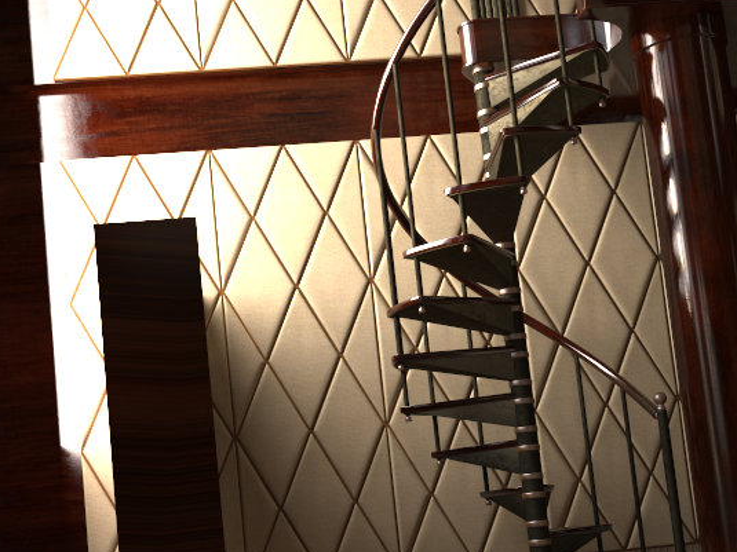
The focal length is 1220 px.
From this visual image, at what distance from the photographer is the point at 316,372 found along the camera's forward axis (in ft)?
15.9

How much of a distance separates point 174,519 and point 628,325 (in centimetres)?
233

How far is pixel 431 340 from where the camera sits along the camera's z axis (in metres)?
4.94

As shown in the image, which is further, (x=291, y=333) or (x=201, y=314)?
(x=291, y=333)

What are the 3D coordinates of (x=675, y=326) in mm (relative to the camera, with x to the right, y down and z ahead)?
(1051, 177, 4231)

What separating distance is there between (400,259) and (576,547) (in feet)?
4.45

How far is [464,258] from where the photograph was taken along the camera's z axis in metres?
4.21

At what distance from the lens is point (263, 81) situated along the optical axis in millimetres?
5177

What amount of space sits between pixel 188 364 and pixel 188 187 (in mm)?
1505

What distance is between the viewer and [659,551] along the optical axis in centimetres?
489

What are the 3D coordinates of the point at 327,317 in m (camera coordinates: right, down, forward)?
(-0.17, 0.17, 4.90)

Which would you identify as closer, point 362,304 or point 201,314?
point 201,314

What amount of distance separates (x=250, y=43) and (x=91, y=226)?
100 cm

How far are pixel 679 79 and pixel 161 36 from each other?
2080 millimetres

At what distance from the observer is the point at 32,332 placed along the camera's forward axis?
188 inches

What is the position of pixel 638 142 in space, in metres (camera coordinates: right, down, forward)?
(1.13, -0.55, 5.23)

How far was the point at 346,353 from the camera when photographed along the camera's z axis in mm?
4887

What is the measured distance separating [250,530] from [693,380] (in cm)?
176

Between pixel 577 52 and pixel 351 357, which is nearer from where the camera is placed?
pixel 577 52

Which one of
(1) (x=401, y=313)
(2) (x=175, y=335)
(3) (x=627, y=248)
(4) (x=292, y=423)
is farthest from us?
(3) (x=627, y=248)

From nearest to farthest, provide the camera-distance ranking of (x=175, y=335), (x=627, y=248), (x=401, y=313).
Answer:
(x=175, y=335), (x=401, y=313), (x=627, y=248)

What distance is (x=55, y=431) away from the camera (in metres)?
4.70

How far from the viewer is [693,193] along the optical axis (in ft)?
13.8
